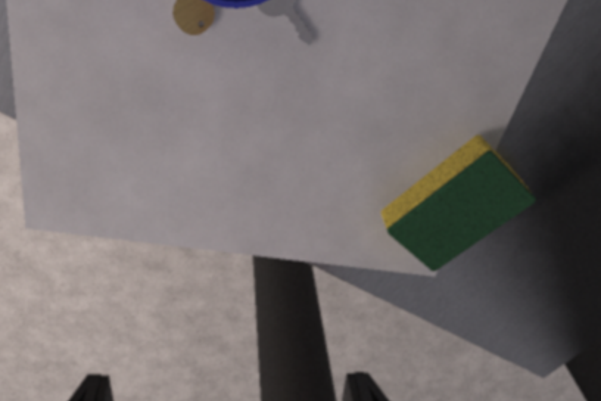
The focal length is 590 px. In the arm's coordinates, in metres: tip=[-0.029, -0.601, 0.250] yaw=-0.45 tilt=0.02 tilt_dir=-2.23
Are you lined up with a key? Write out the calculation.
Key: at (184, 3)
Where the gripper would land: (227, 13)
Error right in the picture ≈ -0.027 m
Error up in the picture ≈ 0.007 m
Picture right, in the arm's axes = (cos(yaw), sin(yaw)) = (cos(-0.45), sin(-0.45)) = (0.900, -0.435)
Picture up, in the arm's axes = (-sin(yaw), cos(yaw)) = (0.435, 0.900)
Move = error right × picture right + error up × picture up = -0.027 × (0.900, -0.435) + 0.007 × (0.435, 0.900) = (-0.021, 0.018) m
Goal = tip + move = (-0.029, -0.601) + (-0.021, 0.018) = (-0.050, -0.583) m
Distance to move = √((-0.021)² + 0.018²) = 0.028 m
Lined up (within 0.02 m)? 0.028 ≥ 0.02, so no
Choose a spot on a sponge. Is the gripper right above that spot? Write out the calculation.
Sponge: at (457, 204)
Where the gripper would land: (227, 13)
Error right in the picture ≈ 0.165 m
Error up in the picture ≈ -0.123 m
Picture right, in the arm's axes = (cos(yaw), sin(yaw)) = (cos(-0.45), sin(-0.45)) = (0.900, -0.435)
Picture up, in the arm's axes = (-sin(yaw), cos(yaw)) = (0.435, 0.900)
Move = error right × picture right + error up × picture up = 0.165 × (0.900, -0.435) + (-0.123) × (0.435, 0.900) = (0.095, -0.182) m
Goal = tip + move = (-0.029, -0.601) + (0.095, -0.182) = (0.066, -0.783) m
Distance to move = √(0.095² + (-0.182)²) = 0.205 m
Lined up (within 0.02 m)? 0.205 ≥ 0.02, so no
